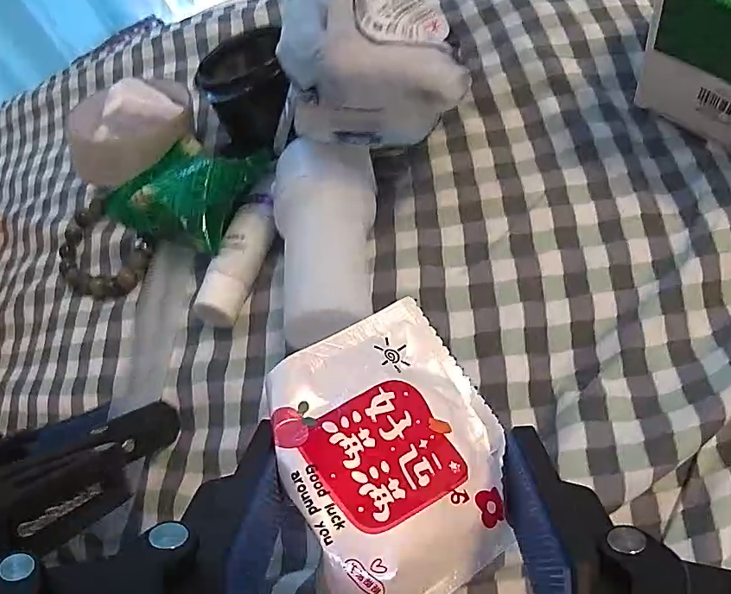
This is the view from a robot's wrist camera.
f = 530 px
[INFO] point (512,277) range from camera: 0.195 m
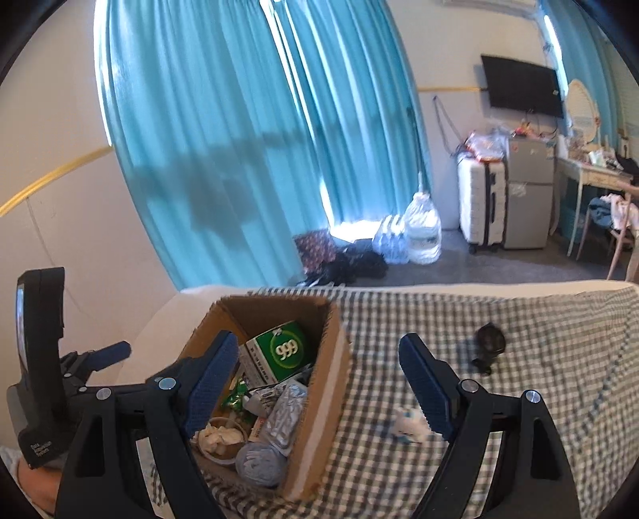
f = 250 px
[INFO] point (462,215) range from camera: 1.597 m
